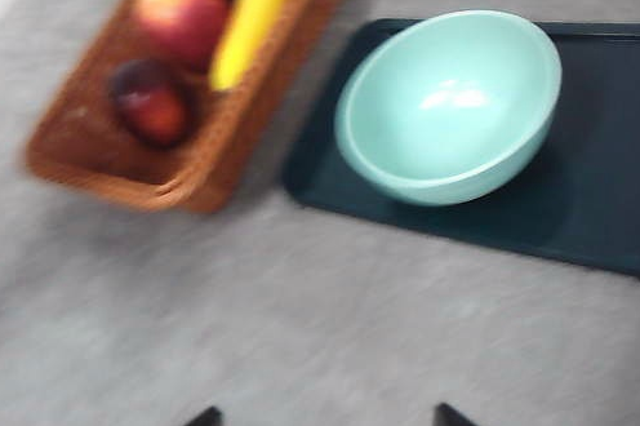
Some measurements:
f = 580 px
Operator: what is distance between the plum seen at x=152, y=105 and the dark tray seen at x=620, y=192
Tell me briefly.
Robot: 32.3 cm or so.
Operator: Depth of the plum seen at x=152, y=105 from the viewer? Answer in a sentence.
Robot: That's 43.6 cm.
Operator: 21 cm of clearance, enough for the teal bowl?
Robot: Yep
